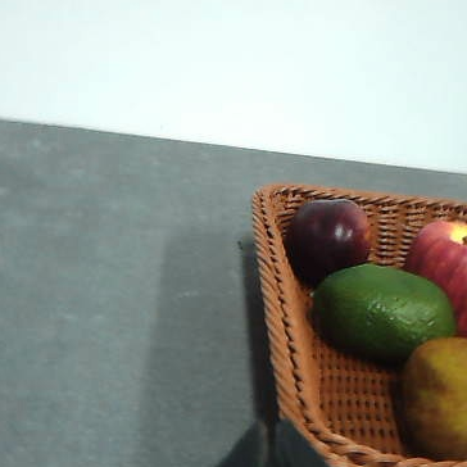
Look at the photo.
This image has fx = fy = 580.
Question: If x were measured leftward from the right edge, which of the green fruit at (375, 311) and the image centre would have the higher x, the centre or the object?
Answer: the centre

Question: Suppose the photo is turned upside down. Does the dark red fruit at (330, 232) end up nearer the bottom than the green fruit at (375, 311)?
Answer: yes

Question: Compared with the green fruit at (375, 311), does the dark red fruit at (330, 232) have more room between it and the photo's top edge?
Answer: no

